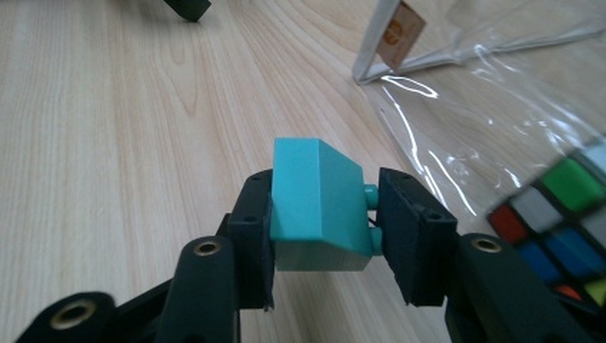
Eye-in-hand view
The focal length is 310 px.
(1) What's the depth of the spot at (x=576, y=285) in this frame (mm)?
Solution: 112mm
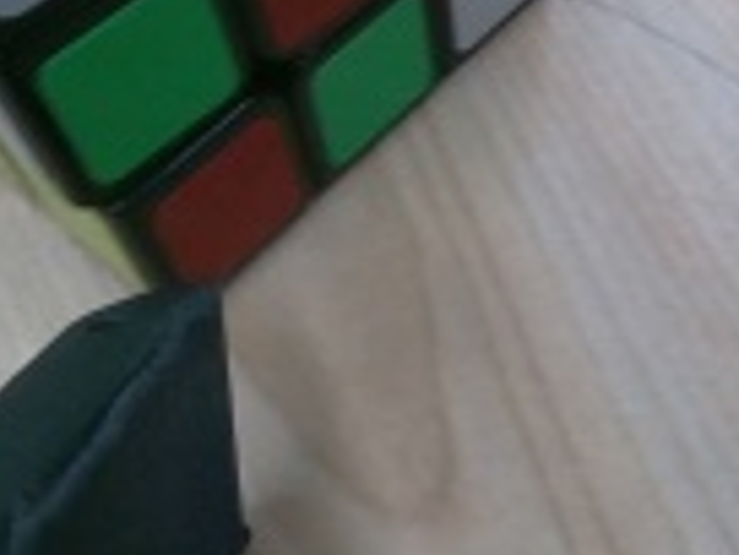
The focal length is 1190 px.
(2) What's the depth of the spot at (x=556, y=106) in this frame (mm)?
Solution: 123mm
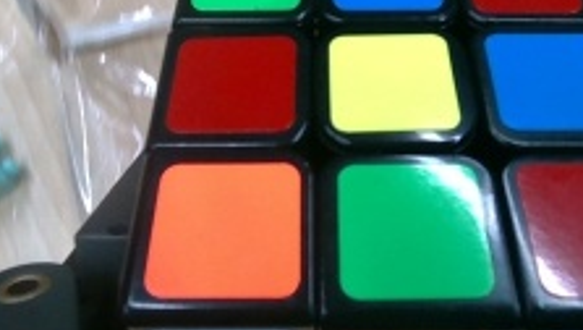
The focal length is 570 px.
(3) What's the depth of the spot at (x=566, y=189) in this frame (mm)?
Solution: 62mm
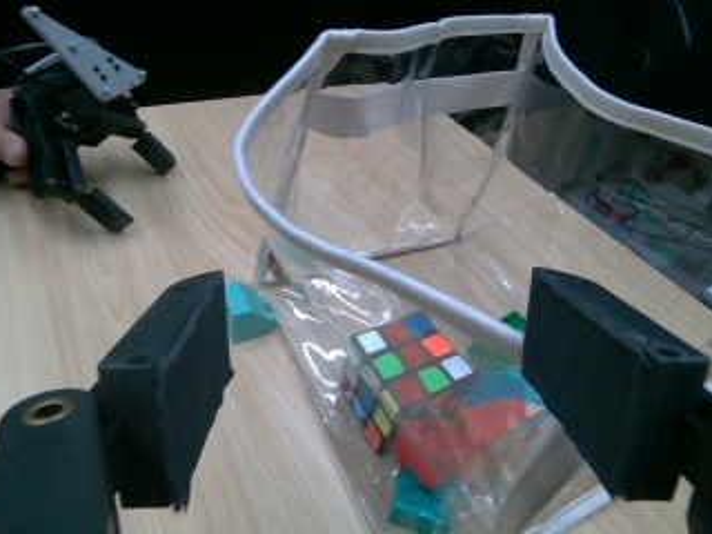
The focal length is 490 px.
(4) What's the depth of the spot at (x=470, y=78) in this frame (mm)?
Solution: 331mm
